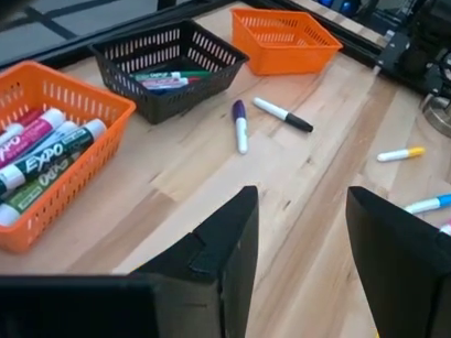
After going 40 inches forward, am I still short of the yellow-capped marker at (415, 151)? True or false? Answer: False.
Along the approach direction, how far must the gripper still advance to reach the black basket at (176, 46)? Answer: 16.2 inches.
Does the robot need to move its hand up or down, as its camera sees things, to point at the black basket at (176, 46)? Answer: Up.
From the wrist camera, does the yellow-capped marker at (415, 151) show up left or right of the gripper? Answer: Right.
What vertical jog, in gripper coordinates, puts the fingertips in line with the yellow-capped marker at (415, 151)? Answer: Down 4.9 inches.
